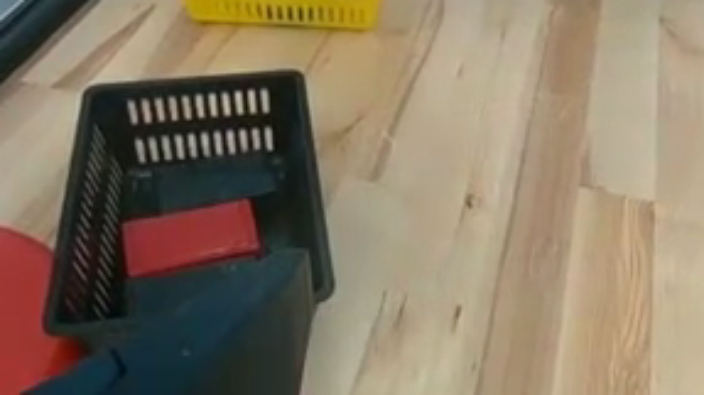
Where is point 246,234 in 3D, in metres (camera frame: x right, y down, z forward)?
(-0.050, 0.017, 0.403)

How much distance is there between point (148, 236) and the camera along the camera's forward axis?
40.3 cm

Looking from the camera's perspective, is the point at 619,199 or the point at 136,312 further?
the point at 619,199

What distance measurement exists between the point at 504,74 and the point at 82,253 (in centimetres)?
28.5

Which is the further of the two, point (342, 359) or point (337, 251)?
point (337, 251)

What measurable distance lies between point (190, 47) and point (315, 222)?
0.761 feet

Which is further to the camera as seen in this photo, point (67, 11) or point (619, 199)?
point (67, 11)

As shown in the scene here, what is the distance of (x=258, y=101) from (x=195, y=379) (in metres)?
0.38

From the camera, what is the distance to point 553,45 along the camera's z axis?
542mm

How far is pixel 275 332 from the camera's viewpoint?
92mm

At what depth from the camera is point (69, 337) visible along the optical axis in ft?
1.06

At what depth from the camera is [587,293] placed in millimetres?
393

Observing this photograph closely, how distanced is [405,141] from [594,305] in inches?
5.97

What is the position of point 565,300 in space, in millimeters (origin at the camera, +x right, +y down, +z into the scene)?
(107, 51, 390)

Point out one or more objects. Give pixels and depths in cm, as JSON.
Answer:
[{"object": "red block", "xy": [195, 234], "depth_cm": 40.4}]

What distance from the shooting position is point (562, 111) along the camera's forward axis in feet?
1.62

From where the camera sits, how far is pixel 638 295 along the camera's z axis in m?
0.39

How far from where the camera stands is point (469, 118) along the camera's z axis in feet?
1.60
